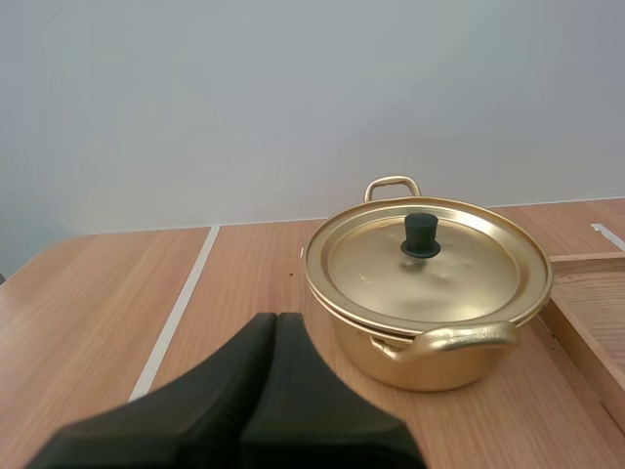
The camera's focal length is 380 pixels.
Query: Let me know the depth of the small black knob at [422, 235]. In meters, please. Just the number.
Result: 0.260
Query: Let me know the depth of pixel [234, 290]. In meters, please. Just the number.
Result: 0.373
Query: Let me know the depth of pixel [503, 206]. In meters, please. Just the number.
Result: 0.481
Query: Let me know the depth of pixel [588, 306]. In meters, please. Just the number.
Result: 0.304
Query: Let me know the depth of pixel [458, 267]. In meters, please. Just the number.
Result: 0.252
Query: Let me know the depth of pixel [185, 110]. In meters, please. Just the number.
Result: 0.415
